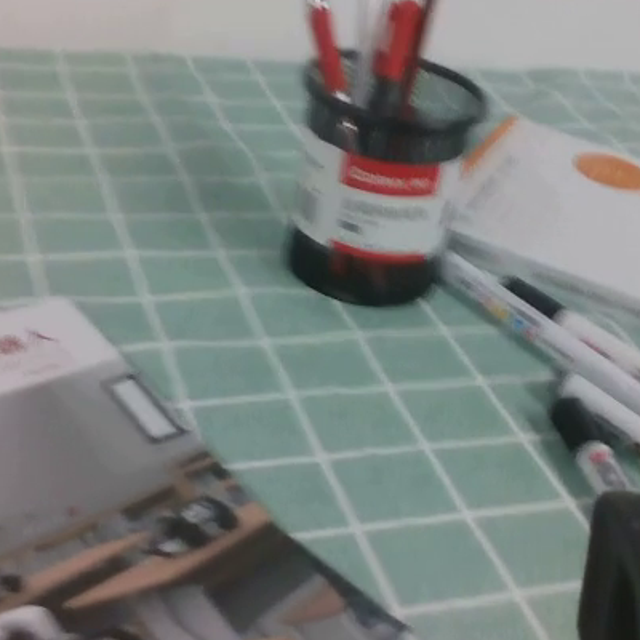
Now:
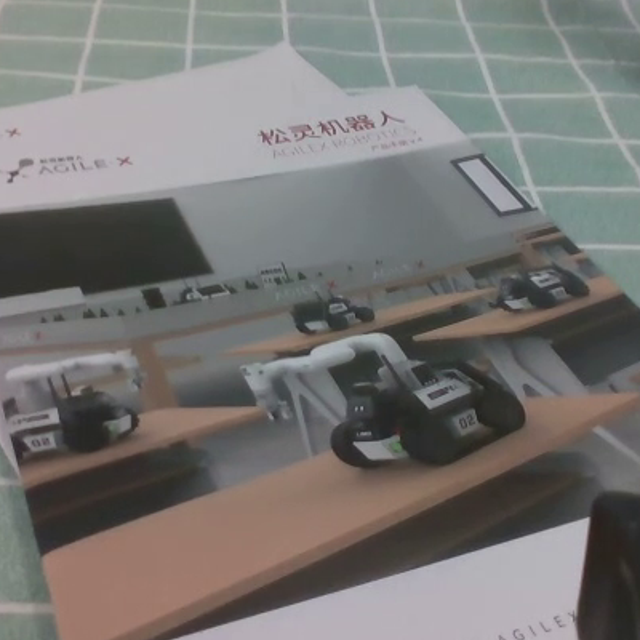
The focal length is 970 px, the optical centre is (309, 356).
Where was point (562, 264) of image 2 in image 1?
[214, 494]
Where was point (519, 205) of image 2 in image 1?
[171, 429]
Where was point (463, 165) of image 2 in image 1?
[115, 387]
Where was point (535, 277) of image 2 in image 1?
[188, 512]
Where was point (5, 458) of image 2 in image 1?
out of view
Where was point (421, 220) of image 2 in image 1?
[74, 457]
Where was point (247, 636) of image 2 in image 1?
out of view
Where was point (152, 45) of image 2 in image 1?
out of view
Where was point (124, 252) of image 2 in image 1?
out of view
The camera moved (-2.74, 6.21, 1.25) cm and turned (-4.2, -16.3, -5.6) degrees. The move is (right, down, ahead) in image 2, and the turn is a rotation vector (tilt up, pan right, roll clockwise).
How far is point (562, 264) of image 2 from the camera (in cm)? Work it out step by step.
Same point in image 1: (214, 494)
Lens distortion: small
Without the rotation = (214, 494) rotated by (4.2, 16.3, 5.6) degrees = (482, 427)
Disparity in y = 427 - 264 = 163 px
Pixels from centre = 427 - 356 = 71 px
Depth = (focal length * move down - pixels from centre * move ahead) / disparity = (970 * 6.21 - 71 * 1.25) / 163 = (6023.7 - 88.75) / 163 = 5934.95 / 163 = 36.4 cm
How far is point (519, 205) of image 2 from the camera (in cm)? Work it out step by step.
Same point in image 1: (171, 429)
Lens distortion: small
Without the rotation = (171, 429) rotated by (4.2, 16.3, 5.6) degrees = (446, 357)
Disparity in y = 357 - 205 = 152 px
Pixels from centre = 357 - 356 = 1 px
Depth = (focal length * move down - pixels from centre * move ahead) / disparity = (970 * 6.21 - 1 * 1.25) / 152 = (6023.7 - 1.25) / 152 = 6022.45 / 152 = 39.6 cm
